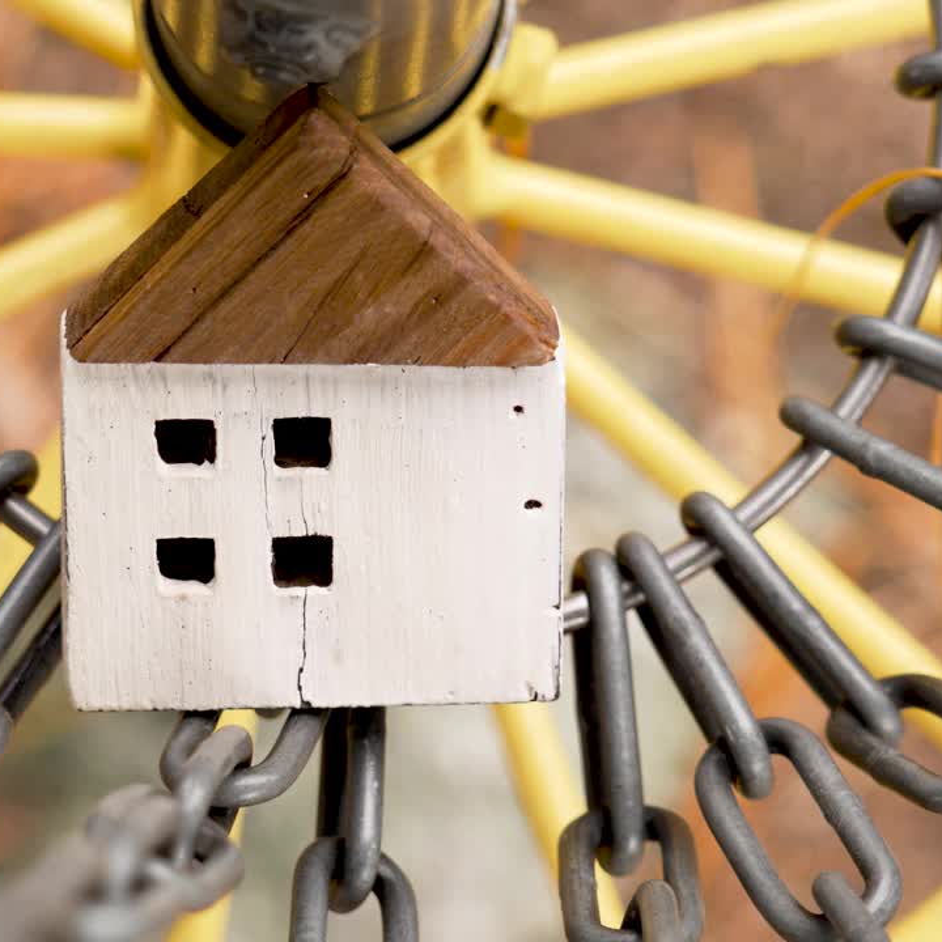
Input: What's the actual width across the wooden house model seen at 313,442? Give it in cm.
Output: about 6.2 centimetres
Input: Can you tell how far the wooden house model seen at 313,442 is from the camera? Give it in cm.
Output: about 25.9 centimetres
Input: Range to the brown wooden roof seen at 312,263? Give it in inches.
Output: about 9.3 inches
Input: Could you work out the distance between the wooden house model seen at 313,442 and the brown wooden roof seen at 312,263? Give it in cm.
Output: about 3.0 centimetres
